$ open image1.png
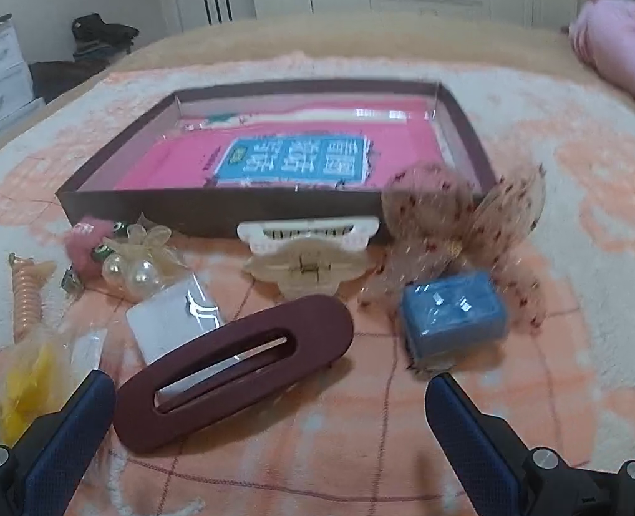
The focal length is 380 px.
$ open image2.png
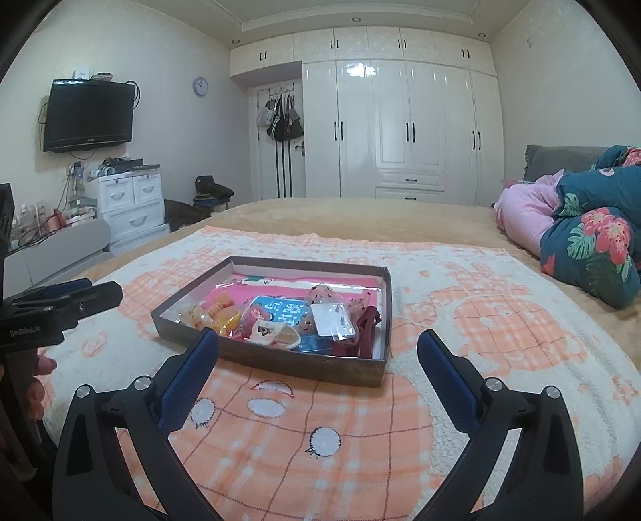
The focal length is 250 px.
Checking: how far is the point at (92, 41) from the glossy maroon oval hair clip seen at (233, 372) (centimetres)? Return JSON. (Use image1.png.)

{"estimate_cm": 254}

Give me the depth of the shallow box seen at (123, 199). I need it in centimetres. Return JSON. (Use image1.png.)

{"estimate_cm": 23}

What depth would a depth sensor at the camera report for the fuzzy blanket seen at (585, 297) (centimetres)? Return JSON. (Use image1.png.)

{"estimate_cm": 18}

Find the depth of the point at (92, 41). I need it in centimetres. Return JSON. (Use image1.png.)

{"estimate_cm": 179}

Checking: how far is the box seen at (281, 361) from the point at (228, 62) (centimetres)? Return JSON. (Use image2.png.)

{"estimate_cm": 361}

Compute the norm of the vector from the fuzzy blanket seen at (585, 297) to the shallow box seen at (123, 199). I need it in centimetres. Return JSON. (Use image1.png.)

{"estimate_cm": 29}

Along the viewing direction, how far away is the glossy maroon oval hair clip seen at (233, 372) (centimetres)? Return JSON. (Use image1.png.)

{"estimate_cm": 14}

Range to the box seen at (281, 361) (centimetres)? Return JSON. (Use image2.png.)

{"estimate_cm": 23}

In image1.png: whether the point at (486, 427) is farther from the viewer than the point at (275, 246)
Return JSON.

{"estimate": false}

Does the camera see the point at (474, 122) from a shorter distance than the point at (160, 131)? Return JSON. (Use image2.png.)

{"estimate": false}

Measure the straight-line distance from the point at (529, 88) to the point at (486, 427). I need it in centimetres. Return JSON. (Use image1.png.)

{"estimate_cm": 56}

